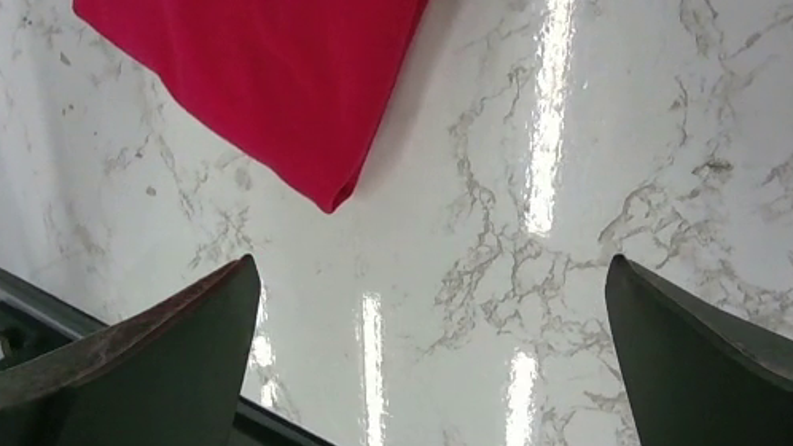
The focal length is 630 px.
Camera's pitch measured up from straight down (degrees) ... 42 deg
